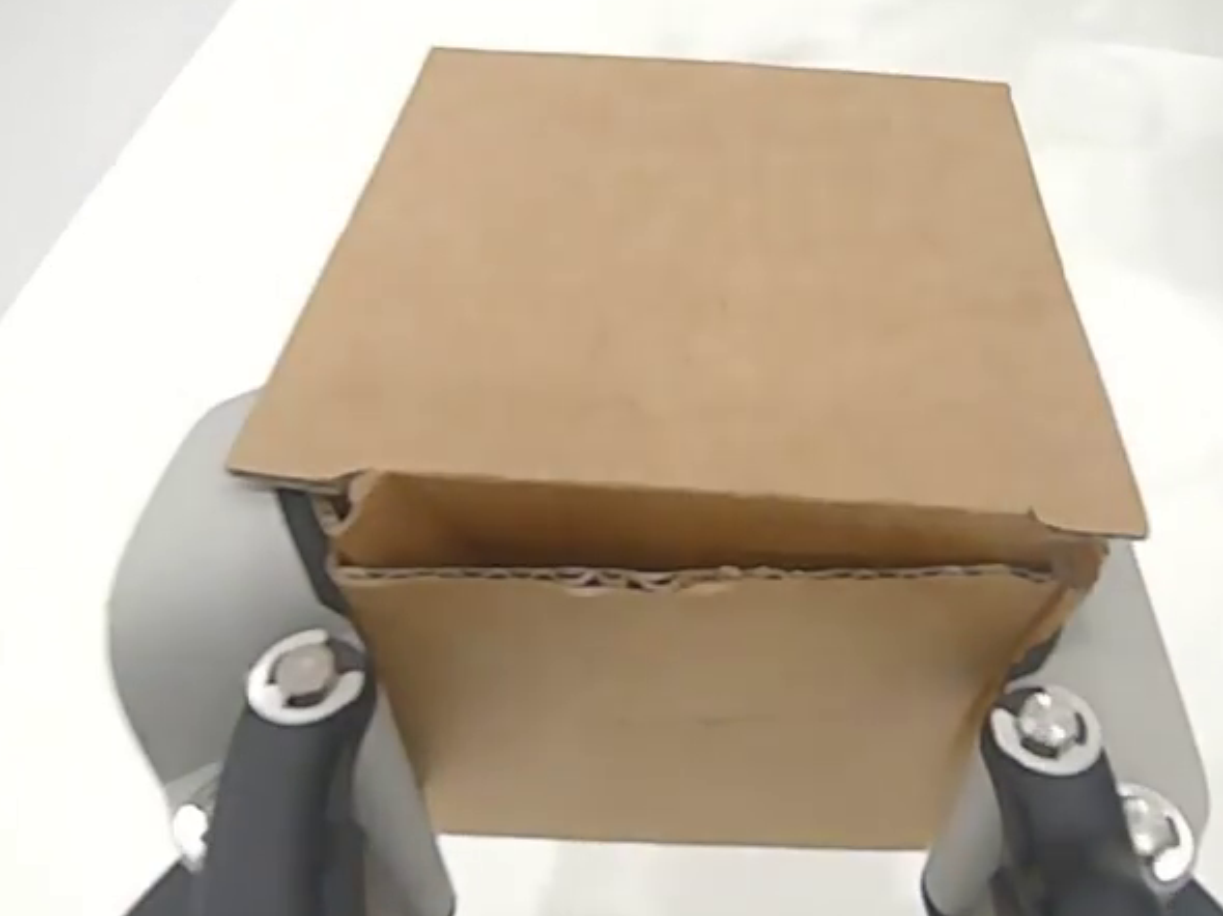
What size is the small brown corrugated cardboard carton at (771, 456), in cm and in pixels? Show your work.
Real span ≈ 8.4 cm
Edges: (240, 433), (1128, 472)
Apparent span = sqrt((1128 - 240)^2 + (472 - 433)^2) = 889 px
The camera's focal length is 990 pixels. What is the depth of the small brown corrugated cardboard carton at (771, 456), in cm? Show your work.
Distance from the camera = focal length * real span / apparent span = 990 * 8.4 / 889 = 9.4 cm
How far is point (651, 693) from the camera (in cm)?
10.8
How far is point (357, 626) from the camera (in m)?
0.096
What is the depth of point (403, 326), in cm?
10.2
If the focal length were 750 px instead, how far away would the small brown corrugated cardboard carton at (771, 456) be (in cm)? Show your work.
Distance from the camera = focal length * real span / apparent span = 750 * 8.4 / 889 = 7.1 cm
